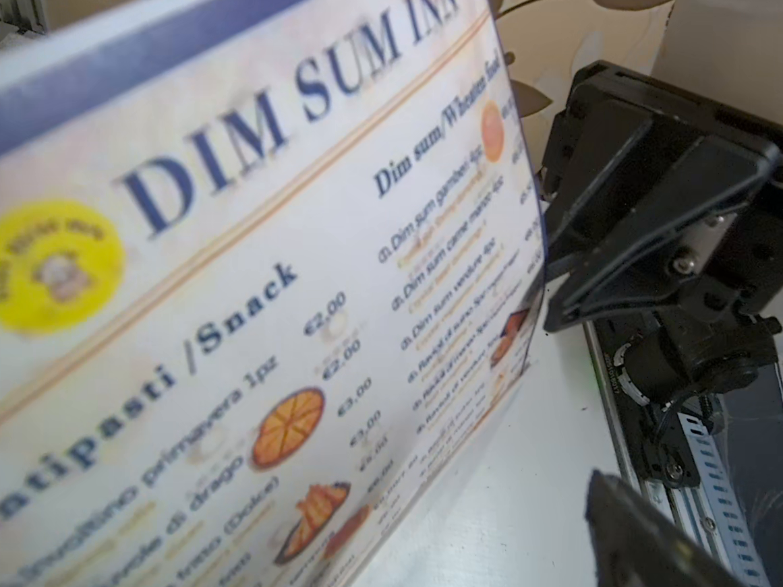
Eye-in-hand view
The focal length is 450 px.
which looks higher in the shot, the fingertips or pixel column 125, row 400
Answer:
Pixel column 125, row 400.
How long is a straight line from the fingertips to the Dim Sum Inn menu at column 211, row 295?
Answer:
57 millimeters.
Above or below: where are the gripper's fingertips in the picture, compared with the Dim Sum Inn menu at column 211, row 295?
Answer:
Below.
